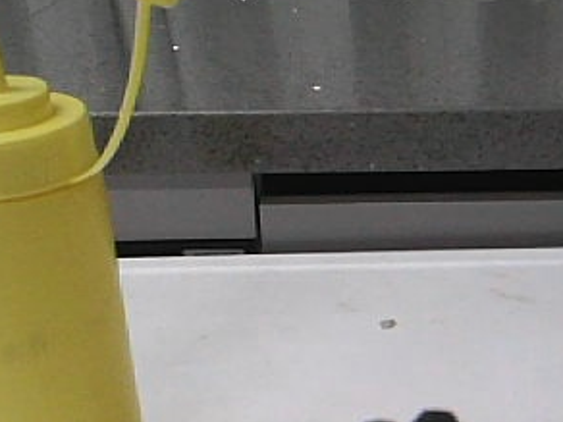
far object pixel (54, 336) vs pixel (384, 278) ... Pixel (384, 278)
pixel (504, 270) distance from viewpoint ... 56.3 cm
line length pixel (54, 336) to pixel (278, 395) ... 14.4 cm
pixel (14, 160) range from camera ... 32.5 cm
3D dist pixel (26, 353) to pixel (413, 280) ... 27.0 cm
